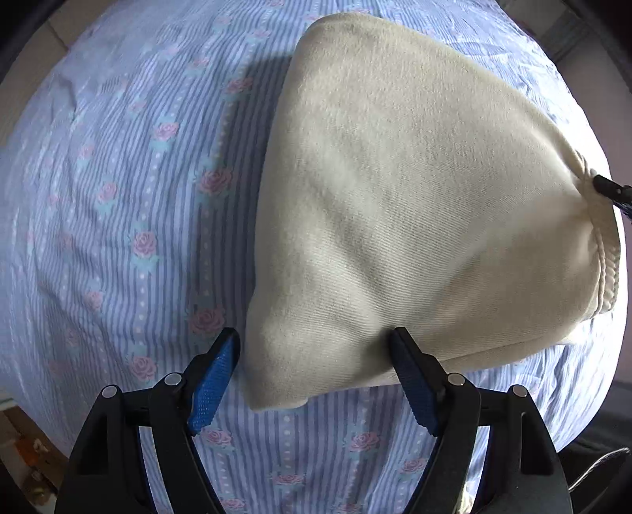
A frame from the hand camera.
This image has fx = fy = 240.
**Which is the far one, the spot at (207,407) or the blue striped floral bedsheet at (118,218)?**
the blue striped floral bedsheet at (118,218)

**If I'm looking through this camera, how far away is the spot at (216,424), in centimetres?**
about 12.1 cm

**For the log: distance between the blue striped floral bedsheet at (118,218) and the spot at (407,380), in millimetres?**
about 195 mm

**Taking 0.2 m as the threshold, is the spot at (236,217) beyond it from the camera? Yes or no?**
no

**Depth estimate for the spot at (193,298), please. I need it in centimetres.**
about 12.6 cm

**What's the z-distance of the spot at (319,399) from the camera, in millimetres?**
about 126 mm

